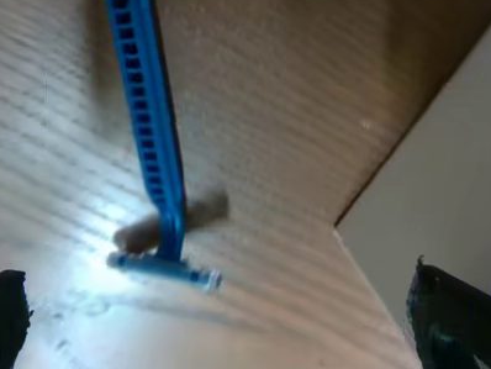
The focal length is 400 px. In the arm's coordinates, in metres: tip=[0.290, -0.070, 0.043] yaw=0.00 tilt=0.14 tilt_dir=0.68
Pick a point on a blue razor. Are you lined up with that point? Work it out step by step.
Blue razor: pixel (147, 110)
Where the gripper would land: (191, 184)
Gap right in the image ≈ -0.015 m
Gap up in the image ≈ 0.030 m
Image right, in the arm's axes = (cos(yaw), sin(yaw)) = (cos(0.00), sin(0.00)) = (1.000, 0.000)
Image up, in the arm's axes = (-sin(yaw), cos(yaw)) = (0.000, 1.000)
Move = gap right * image right + gap up * image up = -0.015 * (1.000, 0.000) + 0.030 * (0.000, 1.000) = (-0.015, 0.030) m
Goal = tip + move = (0.290, -0.070) + (-0.015, 0.030) = (0.275, -0.040) m
Length of the move = sqrt((-0.015)^2 + 0.030^2) = 0.034 m
Lined up (within 0.02 m)? 0.034 >= 0.02, so no
